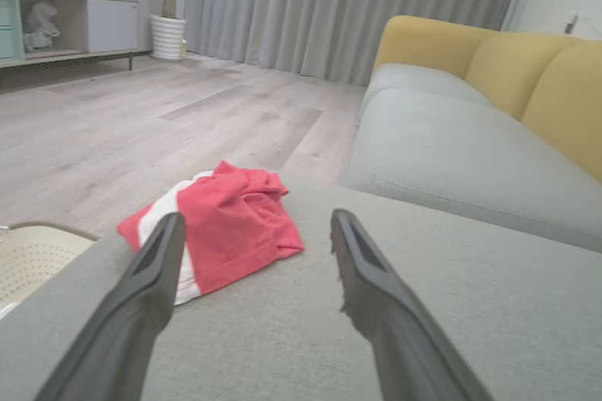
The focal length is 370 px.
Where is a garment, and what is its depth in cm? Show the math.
Pixel: (240, 228)
Endpoints: (189, 181), (234, 280)
Size in the image = sqrt((234 - 189)**2 + (280 - 181)**2) = 109 px
True size ~ 9.5 cm
Depth = focal length * true size / size in the image = 370 * 9.5 / 109 = 32.2 cm
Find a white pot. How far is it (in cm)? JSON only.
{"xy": [166, 26], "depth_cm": 327.7}
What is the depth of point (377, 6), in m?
3.424
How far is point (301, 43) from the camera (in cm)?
375.4
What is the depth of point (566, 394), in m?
0.251
